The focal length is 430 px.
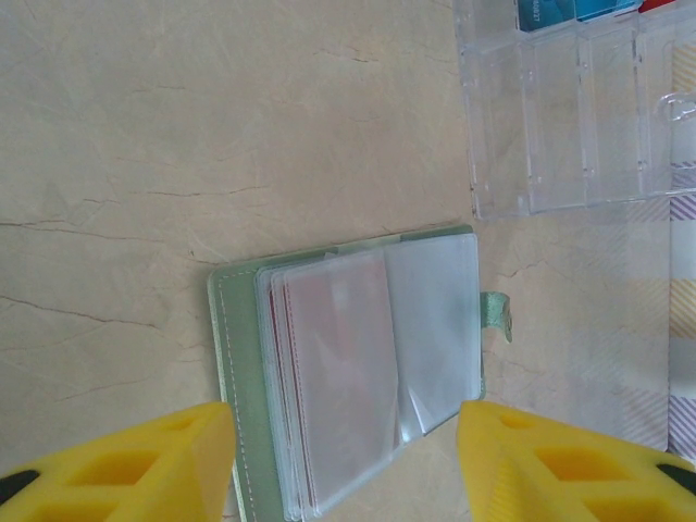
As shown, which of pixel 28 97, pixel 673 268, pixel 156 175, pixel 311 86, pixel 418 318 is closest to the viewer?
pixel 28 97

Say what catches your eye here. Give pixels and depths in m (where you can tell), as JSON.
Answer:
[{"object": "tray", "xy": [566, 140]}, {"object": "card holder", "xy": [241, 381], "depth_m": 0.155}]

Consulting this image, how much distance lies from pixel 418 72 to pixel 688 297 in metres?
0.640

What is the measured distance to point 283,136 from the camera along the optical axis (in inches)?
6.56

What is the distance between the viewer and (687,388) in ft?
2.045

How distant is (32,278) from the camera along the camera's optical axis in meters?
0.113

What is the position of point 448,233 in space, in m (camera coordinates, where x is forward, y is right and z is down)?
(0.242, 0.060, -0.016)

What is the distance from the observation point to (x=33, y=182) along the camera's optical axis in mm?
114

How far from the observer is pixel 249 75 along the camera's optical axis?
157mm

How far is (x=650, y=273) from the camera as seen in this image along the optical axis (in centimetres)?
52.6

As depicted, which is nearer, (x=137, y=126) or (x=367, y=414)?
(x=137, y=126)

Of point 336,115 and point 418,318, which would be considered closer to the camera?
point 336,115

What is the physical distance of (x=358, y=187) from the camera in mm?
193

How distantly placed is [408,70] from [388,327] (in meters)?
0.130

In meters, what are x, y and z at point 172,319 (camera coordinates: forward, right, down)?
(0.138, -0.055, 0.018)

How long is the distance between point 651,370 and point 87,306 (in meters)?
0.629

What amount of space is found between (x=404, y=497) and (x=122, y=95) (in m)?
0.215

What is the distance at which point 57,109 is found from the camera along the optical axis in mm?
117
